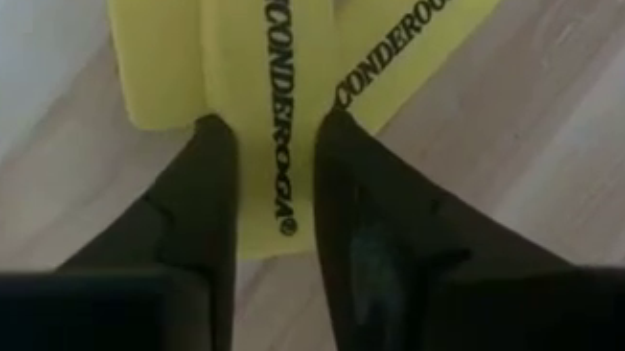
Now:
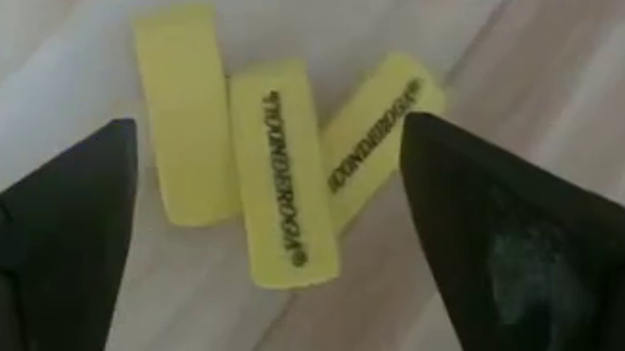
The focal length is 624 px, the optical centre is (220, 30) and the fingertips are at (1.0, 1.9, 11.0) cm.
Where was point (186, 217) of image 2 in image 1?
[150, 119]
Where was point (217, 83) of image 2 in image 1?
out of view
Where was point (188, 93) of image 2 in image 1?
out of view
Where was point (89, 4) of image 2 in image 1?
out of view
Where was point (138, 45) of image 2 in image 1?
out of view
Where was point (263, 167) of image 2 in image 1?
[258, 79]
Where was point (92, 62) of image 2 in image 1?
out of view
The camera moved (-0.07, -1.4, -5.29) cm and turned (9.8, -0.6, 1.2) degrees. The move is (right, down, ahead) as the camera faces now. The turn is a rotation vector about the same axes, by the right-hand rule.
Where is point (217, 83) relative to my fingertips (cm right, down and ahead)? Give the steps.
Match in image 1: out of view, so can't triangulate
Depth by eye ~ 16.5 cm
Right of the camera = (x - centre x) * depth / focal length = (217 - 220) * 16.5 / 624 = -0.1 cm
Down from the camera = (y - centre y) * depth / focal length = (83 - 30) * 16.5 / 624 = 1.4 cm
From the fingertips = (right, down, depth) - fingertips = (-0.1, 1.4, 16.5) - (1.0, 1.9, 11.0) = (-1.1, -0.5, 5.5) cm
Between the fingers? no
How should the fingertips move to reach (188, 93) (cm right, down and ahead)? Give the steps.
Match in image 1: out of view, so can't triangulate
Depth by eye ~ 16.3 cm
Right of the camera = (x - centre x) * depth / focal length = (188 - 220) * 16.3 / 624 = -0.8 cm
Down from the camera = (y - centre y) * depth / focal length = (93 - 30) * 16.3 / 624 = 1.6 cm
From the fingertips = (right, down, depth) - fingertips = (-0.8, 1.6, 16.3) - (1.0, 1.9, 11.0) = (-1.8, -0.3, 5.3) cm
Between the fingers? no
